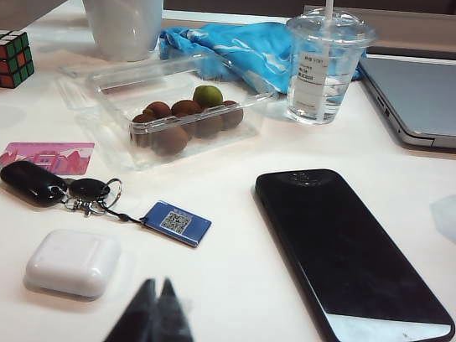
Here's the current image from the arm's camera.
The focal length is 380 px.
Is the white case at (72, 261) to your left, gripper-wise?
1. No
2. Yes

2. Yes

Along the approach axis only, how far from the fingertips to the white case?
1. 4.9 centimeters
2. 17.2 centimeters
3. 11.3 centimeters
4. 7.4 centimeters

3. 11.3 centimeters

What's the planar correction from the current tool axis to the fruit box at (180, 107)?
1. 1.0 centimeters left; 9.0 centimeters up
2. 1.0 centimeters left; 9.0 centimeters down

2. 1.0 centimeters left; 9.0 centimeters down

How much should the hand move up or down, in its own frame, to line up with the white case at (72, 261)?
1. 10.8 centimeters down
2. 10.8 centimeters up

1. 10.8 centimeters down

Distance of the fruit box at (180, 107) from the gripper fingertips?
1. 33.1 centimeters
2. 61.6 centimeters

1. 33.1 centimeters

